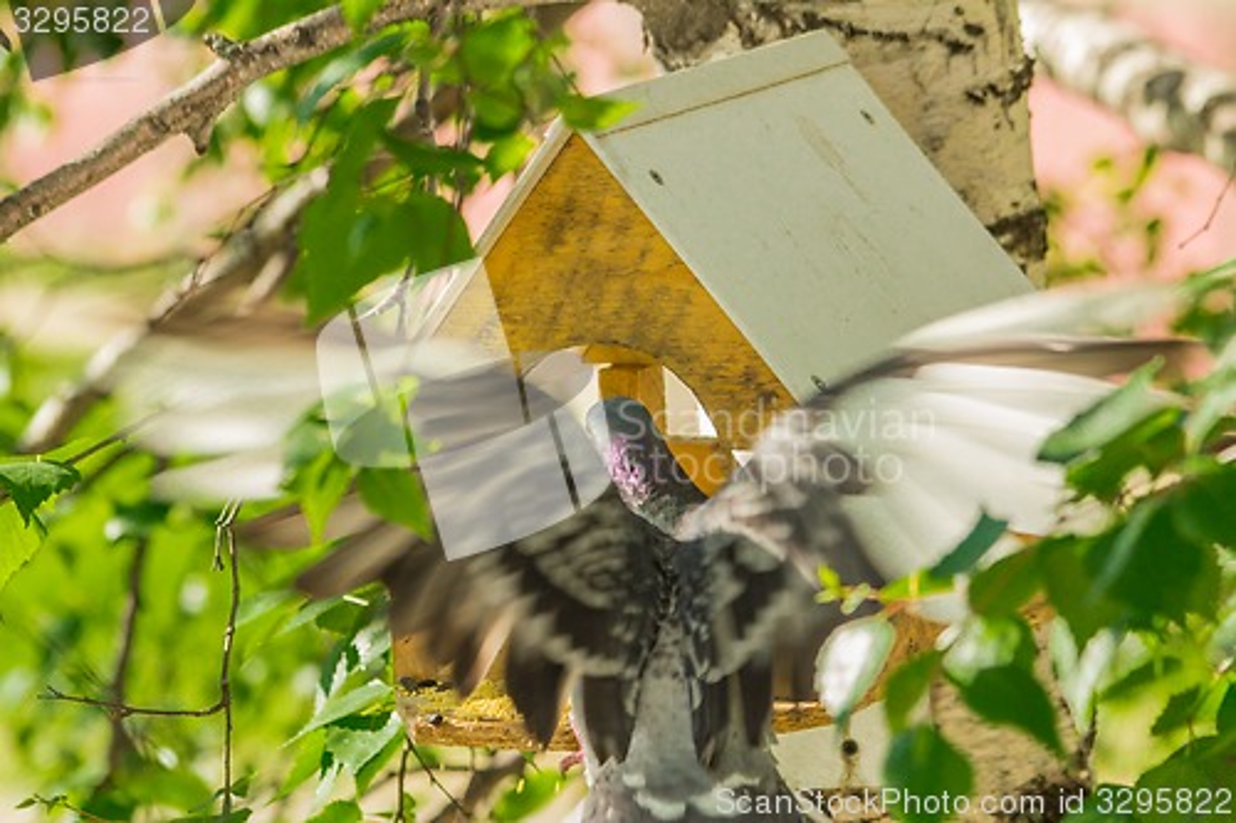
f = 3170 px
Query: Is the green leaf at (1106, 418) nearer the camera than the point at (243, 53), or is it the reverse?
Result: The green leaf at (1106, 418).
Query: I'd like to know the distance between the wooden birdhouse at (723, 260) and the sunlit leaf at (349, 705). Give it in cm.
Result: 33 centimetres.
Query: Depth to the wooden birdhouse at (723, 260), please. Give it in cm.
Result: 179 centimetres.
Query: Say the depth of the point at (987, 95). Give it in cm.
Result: 204 centimetres.
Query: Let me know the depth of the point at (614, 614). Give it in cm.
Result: 170 centimetres.
